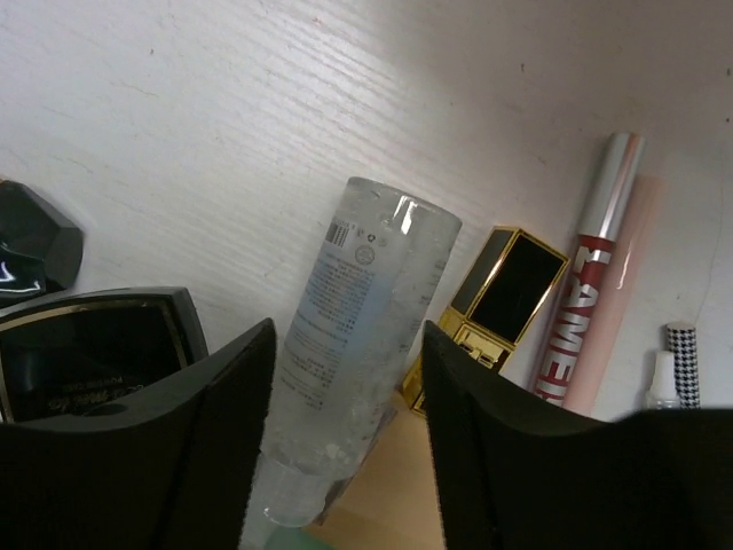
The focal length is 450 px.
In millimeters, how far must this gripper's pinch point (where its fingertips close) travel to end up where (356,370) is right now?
14

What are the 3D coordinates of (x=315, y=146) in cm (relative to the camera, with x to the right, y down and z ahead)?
(-1.9, -5.0, 16.4)

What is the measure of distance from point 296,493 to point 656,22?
21.5 centimetres

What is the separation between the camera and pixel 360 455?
0.495ft

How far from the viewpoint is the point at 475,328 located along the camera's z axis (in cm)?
15.6

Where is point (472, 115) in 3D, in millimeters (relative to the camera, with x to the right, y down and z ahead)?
(39, -62, 167)

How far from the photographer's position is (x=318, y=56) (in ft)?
0.52

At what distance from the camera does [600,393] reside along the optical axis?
0.611 ft

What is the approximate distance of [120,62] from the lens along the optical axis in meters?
0.15

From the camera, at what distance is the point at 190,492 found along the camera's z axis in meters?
0.08

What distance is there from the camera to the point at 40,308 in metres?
0.15

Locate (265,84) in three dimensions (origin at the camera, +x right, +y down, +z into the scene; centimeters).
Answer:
(-3.6, -7.1, 15.9)

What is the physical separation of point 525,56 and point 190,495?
0.17 metres

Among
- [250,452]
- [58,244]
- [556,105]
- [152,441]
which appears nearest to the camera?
[152,441]

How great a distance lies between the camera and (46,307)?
0.486ft

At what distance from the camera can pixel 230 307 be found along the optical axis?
0.554 ft

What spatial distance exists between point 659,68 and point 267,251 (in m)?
0.17

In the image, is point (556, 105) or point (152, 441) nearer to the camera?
point (152, 441)

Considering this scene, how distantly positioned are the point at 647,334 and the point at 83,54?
0.24 m

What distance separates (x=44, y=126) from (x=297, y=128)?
8.8cm

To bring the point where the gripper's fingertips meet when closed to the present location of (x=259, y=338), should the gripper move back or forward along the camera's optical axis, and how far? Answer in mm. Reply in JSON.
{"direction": "back", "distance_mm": 21}

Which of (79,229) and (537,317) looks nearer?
(79,229)

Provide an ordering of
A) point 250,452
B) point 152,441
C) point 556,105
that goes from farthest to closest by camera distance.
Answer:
point 556,105 > point 250,452 > point 152,441

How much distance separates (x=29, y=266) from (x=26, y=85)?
64 millimetres

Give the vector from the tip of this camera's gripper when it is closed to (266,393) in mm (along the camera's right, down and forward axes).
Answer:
(-24, 17, -13)

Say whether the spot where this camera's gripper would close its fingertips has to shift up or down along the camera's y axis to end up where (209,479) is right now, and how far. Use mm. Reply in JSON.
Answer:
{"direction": "down", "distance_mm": 23}

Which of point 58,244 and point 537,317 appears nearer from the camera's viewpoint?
point 58,244
